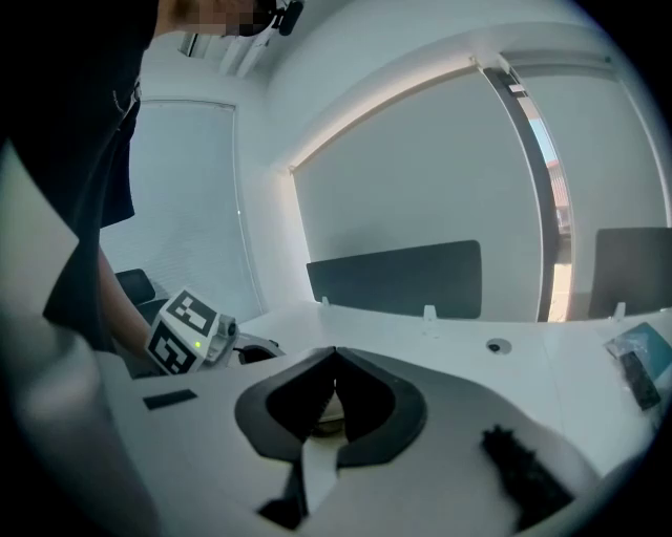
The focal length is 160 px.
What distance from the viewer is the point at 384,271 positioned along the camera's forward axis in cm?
55.7

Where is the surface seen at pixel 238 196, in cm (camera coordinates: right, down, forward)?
(-65.2, -47.4, 87.4)

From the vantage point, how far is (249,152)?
0.898 meters

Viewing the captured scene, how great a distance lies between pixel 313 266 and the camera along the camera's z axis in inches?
33.31

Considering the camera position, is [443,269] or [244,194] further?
[244,194]

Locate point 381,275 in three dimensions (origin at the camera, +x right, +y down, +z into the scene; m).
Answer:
(0.158, 0.023, 0.571)

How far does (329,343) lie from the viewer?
1.640 ft

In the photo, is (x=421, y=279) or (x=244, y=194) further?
(x=244, y=194)

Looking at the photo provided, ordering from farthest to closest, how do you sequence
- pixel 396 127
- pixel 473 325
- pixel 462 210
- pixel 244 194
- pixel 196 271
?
pixel 244 194, pixel 196 271, pixel 396 127, pixel 462 210, pixel 473 325

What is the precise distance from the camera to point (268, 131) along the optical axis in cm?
96.7

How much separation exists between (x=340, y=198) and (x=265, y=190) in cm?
56.9

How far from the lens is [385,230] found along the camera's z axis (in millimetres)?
725

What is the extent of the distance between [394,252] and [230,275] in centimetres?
90.6

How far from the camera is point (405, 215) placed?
64.4cm

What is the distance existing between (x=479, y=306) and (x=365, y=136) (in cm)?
88.0

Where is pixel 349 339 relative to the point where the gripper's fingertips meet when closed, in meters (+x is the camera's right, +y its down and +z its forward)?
(0.041, 0.183, 0.395)

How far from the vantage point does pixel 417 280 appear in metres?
0.482

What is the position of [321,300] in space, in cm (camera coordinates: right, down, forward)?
(-9.6, 17.7, 87.5)

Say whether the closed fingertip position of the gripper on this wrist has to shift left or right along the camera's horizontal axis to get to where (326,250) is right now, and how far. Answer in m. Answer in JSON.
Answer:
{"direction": "left", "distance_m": 0.078}

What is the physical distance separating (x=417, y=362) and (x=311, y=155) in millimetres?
1227

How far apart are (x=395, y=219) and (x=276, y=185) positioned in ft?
2.950

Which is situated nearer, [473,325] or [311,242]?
[473,325]

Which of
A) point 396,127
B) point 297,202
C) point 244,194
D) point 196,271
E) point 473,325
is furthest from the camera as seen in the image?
point 297,202

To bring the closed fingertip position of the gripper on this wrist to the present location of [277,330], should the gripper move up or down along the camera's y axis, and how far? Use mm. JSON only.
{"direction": "down", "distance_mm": 228}

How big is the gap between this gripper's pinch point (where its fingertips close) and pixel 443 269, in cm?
44.6

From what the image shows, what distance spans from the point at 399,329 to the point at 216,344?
0.493 meters

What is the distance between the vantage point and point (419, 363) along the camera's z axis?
1.056ft
